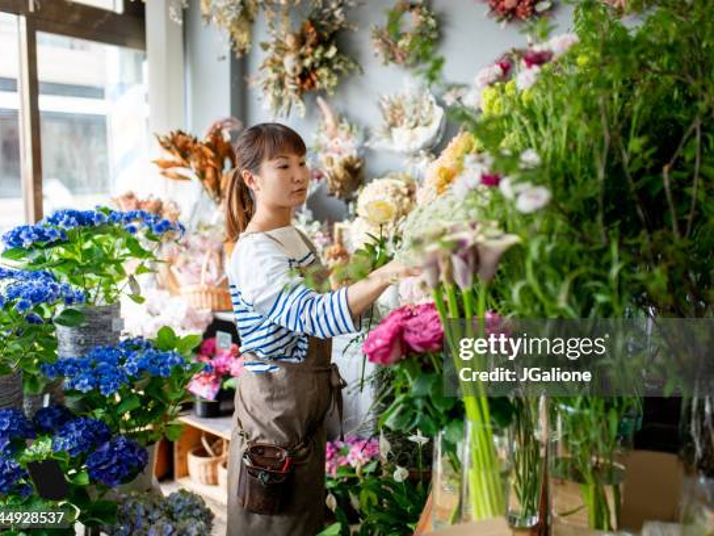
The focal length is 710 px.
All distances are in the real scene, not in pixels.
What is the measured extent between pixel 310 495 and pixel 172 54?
103 inches

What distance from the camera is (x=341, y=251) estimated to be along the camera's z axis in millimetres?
2848

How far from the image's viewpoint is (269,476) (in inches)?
67.4

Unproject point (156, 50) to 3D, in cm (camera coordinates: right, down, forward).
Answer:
(-101, -109, 362)

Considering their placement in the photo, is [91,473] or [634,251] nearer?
[634,251]

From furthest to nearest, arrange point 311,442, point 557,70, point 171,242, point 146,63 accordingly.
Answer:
point 146,63 → point 171,242 → point 311,442 → point 557,70

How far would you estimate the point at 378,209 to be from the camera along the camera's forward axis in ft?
7.15

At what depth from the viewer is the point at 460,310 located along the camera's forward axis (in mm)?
998

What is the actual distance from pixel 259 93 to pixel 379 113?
71 centimetres

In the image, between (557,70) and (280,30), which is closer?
(557,70)

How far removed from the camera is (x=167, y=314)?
2.99 metres

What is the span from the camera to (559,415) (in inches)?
37.6

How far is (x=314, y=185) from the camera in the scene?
10.8 ft

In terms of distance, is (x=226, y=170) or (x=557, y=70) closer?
(x=557, y=70)

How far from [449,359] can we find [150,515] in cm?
101

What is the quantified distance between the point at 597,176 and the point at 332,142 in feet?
8.08

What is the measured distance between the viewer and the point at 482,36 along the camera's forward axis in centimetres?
296

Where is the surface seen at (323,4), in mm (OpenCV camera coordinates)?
(-156, -1229, 3338)

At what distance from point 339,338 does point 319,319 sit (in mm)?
1596

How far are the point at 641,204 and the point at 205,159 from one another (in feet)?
8.28

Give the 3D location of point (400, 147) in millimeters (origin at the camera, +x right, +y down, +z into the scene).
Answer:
(187, -509, 3022)

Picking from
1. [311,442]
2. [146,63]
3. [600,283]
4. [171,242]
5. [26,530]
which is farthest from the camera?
[146,63]

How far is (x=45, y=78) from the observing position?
3.27 m
